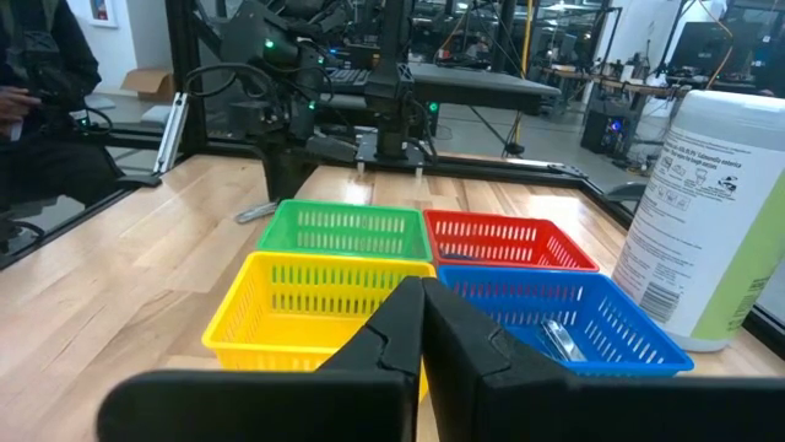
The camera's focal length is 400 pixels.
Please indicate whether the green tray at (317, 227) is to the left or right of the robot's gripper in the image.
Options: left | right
left
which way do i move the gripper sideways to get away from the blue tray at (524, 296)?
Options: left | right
left
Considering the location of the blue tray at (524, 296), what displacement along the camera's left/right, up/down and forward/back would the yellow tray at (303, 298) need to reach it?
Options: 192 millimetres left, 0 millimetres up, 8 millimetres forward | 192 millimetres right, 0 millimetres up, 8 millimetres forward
192 millimetres right, 0 millimetres up, 8 millimetres forward
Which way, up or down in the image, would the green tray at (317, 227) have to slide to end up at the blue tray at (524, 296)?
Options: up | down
down
